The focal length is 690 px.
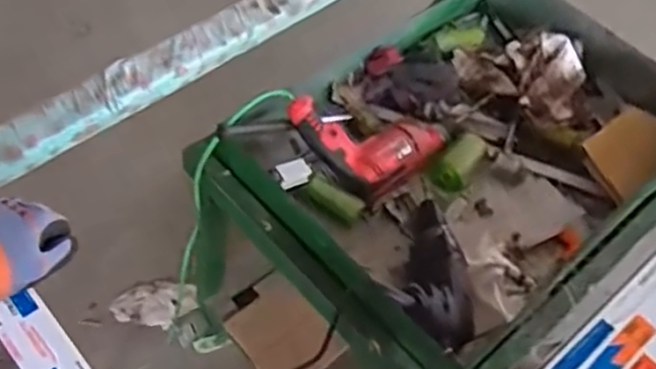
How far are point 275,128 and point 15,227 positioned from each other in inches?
18.03

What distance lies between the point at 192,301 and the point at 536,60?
3.131ft

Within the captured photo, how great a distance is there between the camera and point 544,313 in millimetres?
942

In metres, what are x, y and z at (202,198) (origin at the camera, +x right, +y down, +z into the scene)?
(-0.197, 0.022, 1.062)

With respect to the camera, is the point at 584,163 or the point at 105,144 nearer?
the point at 584,163

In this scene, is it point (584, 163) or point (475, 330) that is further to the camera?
point (584, 163)

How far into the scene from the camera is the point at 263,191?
3.090ft

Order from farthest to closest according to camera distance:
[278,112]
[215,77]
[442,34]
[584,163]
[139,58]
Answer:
[215,77] → [442,34] → [584,163] → [278,112] → [139,58]

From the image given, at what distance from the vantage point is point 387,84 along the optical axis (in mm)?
1138

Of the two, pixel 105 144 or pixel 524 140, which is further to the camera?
pixel 105 144

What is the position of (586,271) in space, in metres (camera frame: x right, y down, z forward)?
(0.359, 0.123, 0.997)

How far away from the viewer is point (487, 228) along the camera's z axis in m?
1.040

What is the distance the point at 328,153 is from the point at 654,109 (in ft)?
1.920

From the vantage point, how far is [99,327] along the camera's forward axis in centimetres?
156.1

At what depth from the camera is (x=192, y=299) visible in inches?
64.66

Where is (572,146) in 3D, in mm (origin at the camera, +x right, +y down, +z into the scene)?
(393, -61, 1159)

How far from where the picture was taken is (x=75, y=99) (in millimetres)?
869

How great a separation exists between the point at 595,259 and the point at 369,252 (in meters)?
0.318

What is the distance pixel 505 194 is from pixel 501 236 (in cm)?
9.6

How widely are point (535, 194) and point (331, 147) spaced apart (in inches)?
13.34

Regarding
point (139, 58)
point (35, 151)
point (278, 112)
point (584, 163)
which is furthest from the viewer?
point (584, 163)

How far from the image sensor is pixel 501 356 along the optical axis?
0.899 m

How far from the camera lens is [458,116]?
1140 mm
